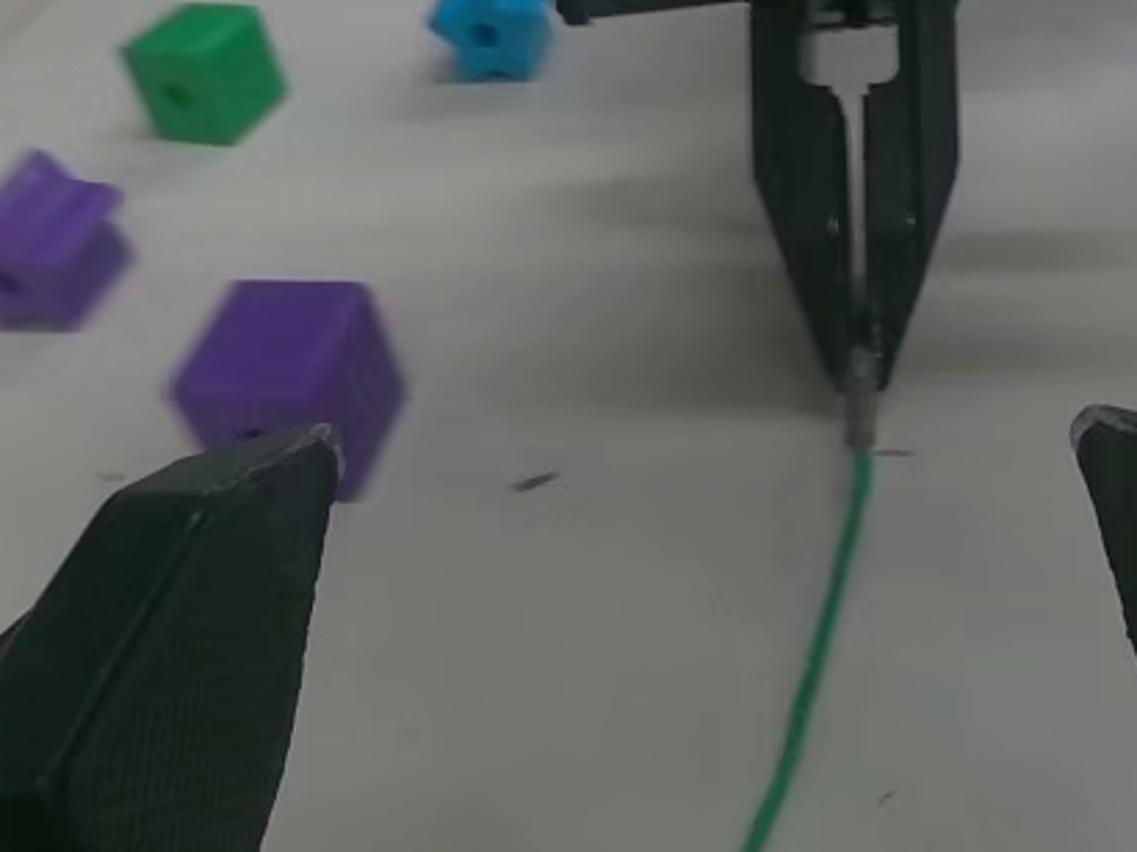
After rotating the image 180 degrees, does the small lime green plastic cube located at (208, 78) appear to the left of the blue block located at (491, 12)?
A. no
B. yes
A. no
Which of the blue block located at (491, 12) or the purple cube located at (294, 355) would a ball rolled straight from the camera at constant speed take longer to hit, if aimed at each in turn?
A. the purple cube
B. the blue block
B. the blue block
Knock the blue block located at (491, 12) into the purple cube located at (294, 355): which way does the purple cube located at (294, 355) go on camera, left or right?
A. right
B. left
B. left
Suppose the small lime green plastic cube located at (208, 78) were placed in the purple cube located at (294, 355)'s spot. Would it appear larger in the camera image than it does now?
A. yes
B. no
A. yes
